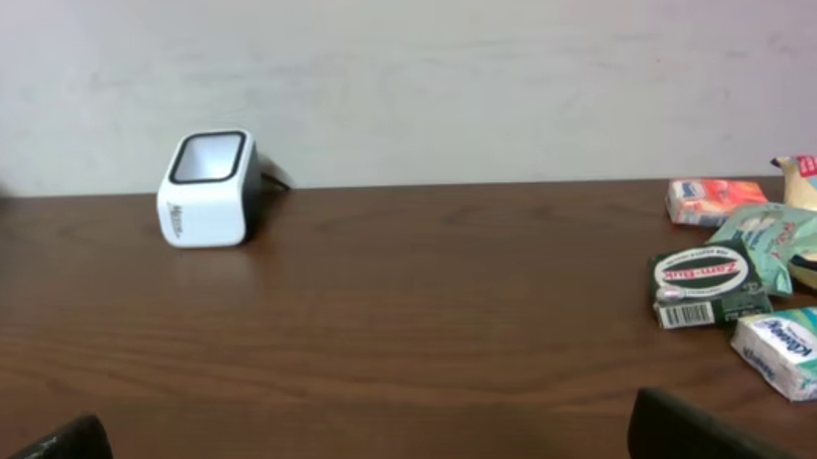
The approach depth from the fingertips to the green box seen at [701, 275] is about 0.250 m.
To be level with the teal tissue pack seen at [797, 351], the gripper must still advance 0.178 m.
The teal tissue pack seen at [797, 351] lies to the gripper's right.
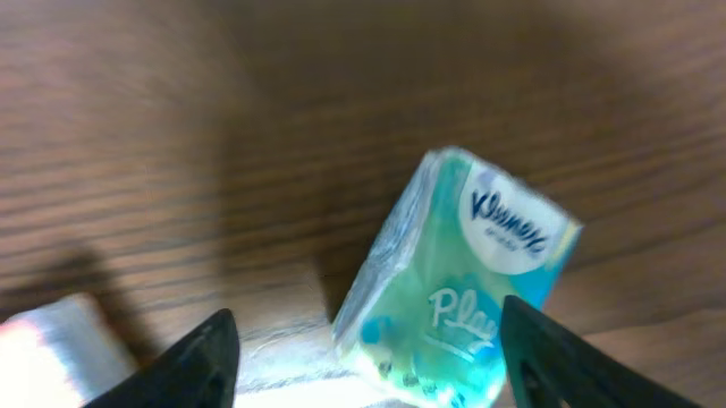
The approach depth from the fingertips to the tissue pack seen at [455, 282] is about 0.013 m.
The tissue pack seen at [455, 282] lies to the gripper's right.
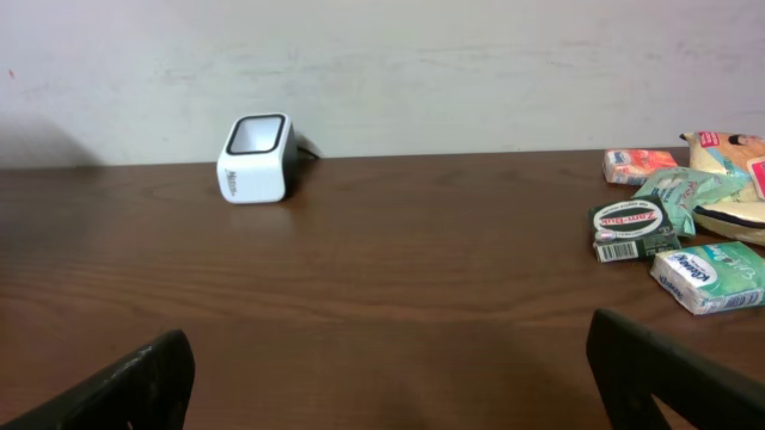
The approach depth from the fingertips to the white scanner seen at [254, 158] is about 0.409 m.
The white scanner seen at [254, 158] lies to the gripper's left.
